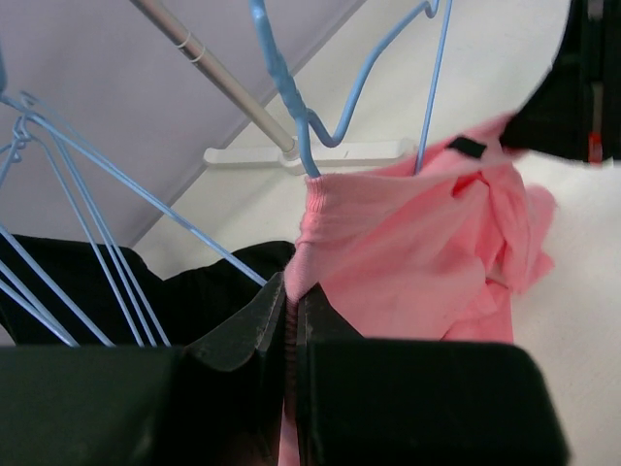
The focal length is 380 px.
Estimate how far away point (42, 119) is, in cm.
50.5
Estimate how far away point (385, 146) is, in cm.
54.4
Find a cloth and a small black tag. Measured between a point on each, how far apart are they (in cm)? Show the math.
Cloth: at (192, 301), depth ~ 60.1 cm
Small black tag: at (467, 146), depth ~ 22.3 cm
Gap in the image plane ~ 31.6 cm
Depth gap = 60.1 - 22.3 = 37.8 cm
Total distance = sqrt(gap in the image plane**2 + depth gap**2) = sqrt(31.6**2 + 37.8**2) = 49.3 cm
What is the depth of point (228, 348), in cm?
7.8
